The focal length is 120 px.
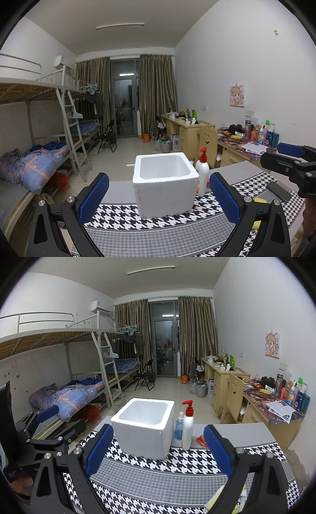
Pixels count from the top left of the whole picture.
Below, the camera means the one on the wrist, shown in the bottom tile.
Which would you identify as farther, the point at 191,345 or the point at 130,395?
the point at 191,345

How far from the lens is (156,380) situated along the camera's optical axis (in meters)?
3.836

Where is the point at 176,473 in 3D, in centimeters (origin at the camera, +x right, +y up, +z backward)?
(6.1, -26.6, -32.7)

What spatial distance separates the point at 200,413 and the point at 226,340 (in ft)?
6.483

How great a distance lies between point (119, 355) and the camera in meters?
3.944

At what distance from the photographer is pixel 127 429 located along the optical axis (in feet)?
1.148

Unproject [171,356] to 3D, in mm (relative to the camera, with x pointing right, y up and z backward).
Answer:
(460, 1164, -3872)

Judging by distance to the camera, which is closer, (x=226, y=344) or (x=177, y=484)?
(x=177, y=484)

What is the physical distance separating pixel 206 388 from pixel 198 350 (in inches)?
60.16

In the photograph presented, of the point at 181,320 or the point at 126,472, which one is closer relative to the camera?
the point at 126,472

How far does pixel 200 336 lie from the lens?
129.62 inches

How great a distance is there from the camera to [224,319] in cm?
230.0

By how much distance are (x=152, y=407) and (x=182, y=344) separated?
3445 millimetres

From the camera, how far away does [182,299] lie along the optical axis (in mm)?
2923

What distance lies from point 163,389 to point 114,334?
1837 mm

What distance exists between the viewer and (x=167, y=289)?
2.898 m

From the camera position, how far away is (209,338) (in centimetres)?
324.7

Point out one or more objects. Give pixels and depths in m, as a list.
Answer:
- foam box [144, 427]: 0.326 m
